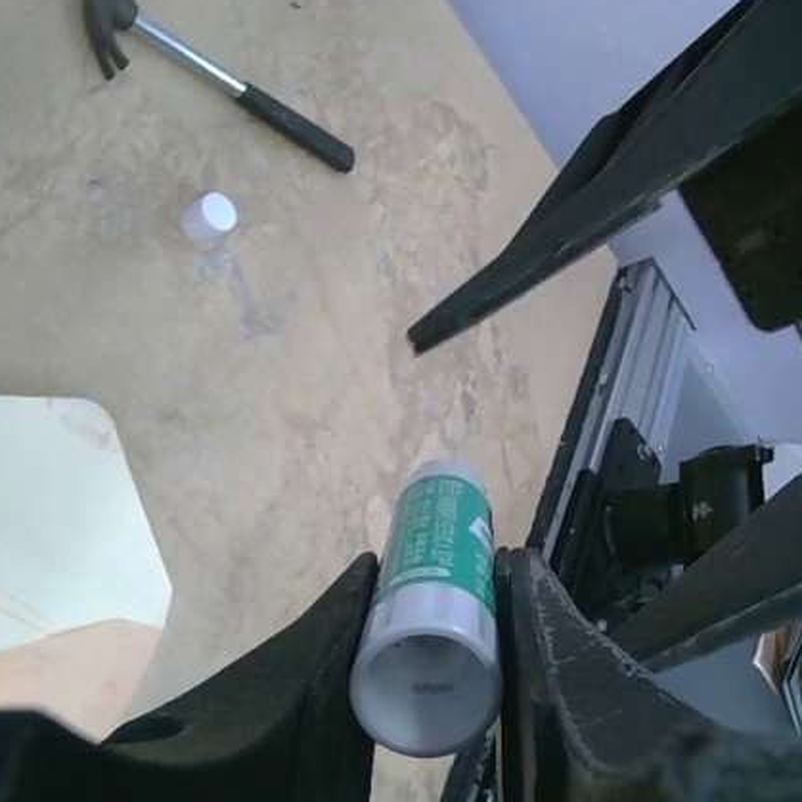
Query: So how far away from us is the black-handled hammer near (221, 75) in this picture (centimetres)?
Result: Around 43.8 centimetres.
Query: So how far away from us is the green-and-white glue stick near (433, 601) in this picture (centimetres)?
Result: Around 10.8 centimetres.
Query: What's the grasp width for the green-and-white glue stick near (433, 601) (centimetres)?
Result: 1.7 centimetres, roughly.
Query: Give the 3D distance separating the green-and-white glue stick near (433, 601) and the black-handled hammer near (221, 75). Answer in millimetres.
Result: Best guess: 415 millimetres.
